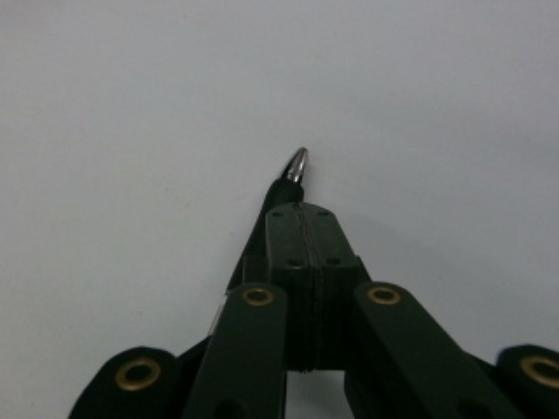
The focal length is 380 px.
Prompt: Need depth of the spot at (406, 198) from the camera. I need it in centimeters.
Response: 12.7 centimeters.

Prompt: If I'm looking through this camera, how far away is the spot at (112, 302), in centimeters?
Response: 11.2 centimeters.

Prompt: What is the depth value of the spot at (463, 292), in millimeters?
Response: 111 millimeters.

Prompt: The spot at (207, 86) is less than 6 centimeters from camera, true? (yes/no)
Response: No.

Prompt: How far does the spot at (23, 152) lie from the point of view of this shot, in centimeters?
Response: 14.1 centimeters.

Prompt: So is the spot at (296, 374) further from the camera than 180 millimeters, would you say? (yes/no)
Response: No.

